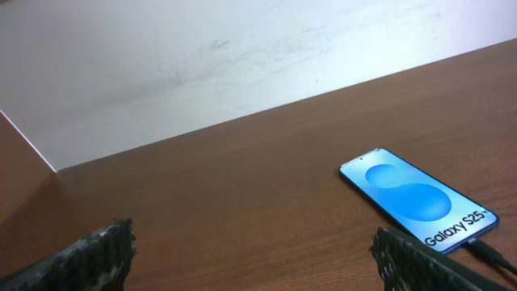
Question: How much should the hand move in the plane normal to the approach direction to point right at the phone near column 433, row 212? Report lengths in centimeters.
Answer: right 17.7 cm, down 10.5 cm

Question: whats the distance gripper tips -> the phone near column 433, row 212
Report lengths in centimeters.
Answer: 24.7 cm

